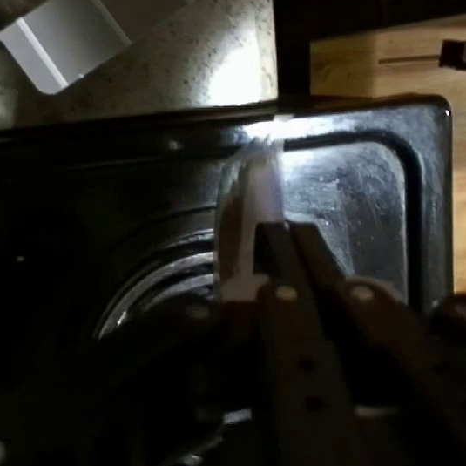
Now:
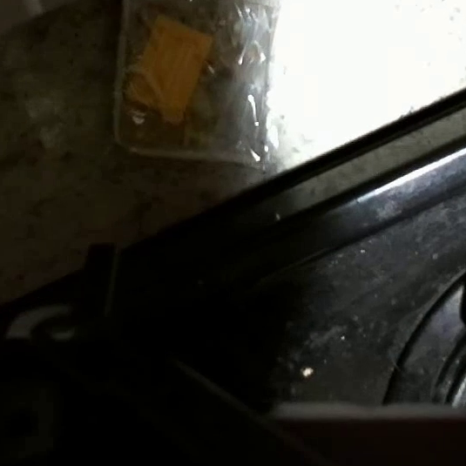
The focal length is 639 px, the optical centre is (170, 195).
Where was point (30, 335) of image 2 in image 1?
on the gripper
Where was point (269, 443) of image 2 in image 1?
on the gripper
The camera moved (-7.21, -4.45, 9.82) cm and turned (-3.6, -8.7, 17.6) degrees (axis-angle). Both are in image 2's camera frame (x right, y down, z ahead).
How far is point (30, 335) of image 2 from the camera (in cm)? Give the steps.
In image 1: it moves with the camera, so can't triangulate
Depth by eye ≈ 11.4 cm
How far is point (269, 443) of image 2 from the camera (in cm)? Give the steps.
In image 1: it moves with the camera, so can't triangulate
Depth by eye ≈ 7.9 cm
